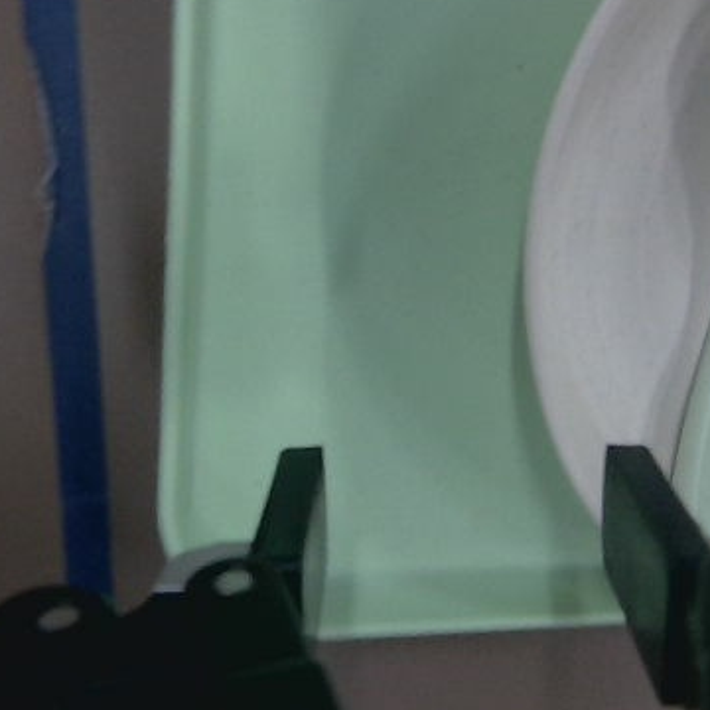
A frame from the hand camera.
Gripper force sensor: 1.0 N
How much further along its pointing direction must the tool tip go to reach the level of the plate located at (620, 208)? 0.051 metres.
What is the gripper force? The gripper force is 1.0 N.
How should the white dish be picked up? Grip it gently by the rim and keep it level while lifting.
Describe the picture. A robot gripper's dark fingers are over a pale green tray with a white, curved dish on its right side, and a strip of blue tape runs along the surface to the left.
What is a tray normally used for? Holding or carrying items
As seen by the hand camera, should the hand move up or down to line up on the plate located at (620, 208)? Up.
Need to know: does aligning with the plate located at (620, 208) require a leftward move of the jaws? No.
